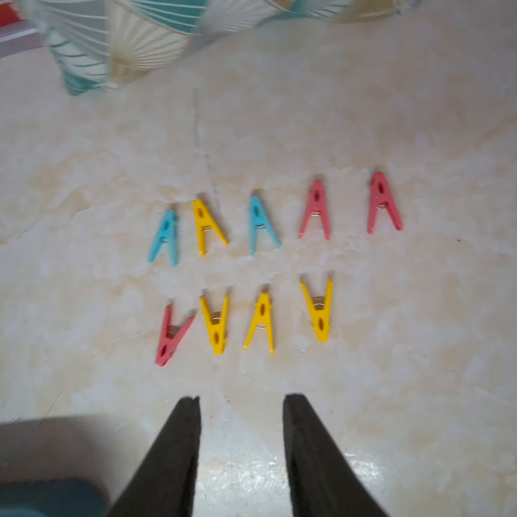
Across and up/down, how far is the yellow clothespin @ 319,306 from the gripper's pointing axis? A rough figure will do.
Go 8 centimeters right and 8 centimeters down.
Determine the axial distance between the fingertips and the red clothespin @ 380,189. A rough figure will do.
Around 22 centimeters forward.
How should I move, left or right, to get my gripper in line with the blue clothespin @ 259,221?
For the blue clothespin @ 259,221, it's right.
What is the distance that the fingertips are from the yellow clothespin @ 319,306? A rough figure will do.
Around 21 centimeters to the yellow clothespin @ 319,306.
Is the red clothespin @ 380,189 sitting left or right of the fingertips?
Easy: right.
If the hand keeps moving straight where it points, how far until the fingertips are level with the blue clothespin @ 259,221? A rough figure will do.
Looks like 21 centimeters.
